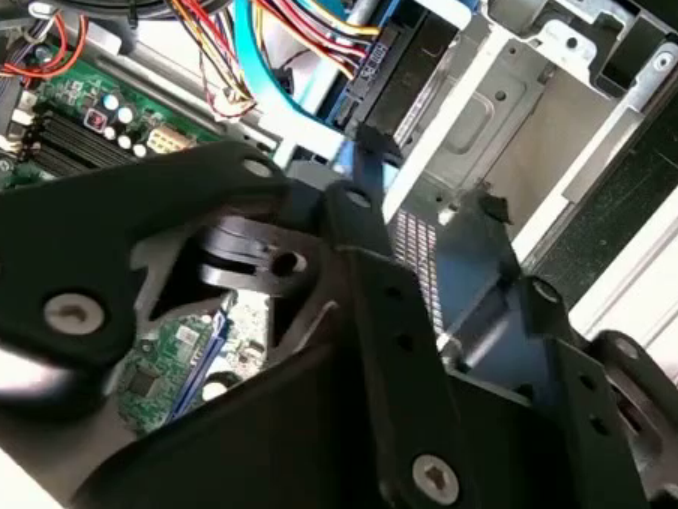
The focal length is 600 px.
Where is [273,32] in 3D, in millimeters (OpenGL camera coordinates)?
(-35, 119, -318)

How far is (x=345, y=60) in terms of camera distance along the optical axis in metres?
0.175

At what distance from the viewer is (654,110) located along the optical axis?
0.157m

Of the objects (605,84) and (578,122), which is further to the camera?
(578,122)

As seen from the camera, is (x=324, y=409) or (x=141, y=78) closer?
(x=324, y=409)

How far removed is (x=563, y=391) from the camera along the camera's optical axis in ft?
0.286

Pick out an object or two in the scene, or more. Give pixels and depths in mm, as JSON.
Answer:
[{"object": "dark disk", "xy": [402, 63], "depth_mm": 178}]

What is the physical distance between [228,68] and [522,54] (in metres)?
0.158

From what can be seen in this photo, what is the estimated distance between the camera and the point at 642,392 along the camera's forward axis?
0.343 ft

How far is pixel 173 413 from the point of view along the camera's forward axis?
16.95 inches

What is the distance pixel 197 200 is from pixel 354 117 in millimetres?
102

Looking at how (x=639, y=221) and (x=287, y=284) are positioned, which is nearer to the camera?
(x=287, y=284)

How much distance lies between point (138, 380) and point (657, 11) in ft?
1.267

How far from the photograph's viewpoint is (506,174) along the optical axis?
30.5cm

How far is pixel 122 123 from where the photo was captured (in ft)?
1.114

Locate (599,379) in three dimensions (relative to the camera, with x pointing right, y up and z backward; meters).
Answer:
(0.042, -0.020, -0.093)

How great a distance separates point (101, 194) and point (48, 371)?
3.1 centimetres

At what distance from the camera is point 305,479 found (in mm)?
67
